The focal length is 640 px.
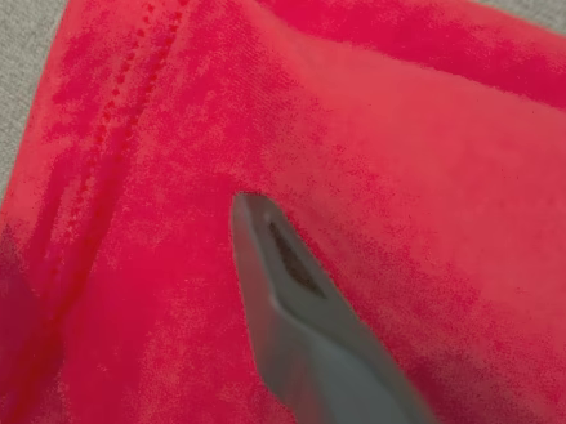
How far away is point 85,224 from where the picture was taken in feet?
0.353

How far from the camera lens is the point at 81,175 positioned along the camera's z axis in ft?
0.341

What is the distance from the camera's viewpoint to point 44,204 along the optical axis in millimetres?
103

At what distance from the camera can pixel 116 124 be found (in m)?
0.106

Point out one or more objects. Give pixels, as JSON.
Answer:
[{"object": "garment", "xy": [417, 217]}]

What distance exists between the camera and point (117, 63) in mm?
106
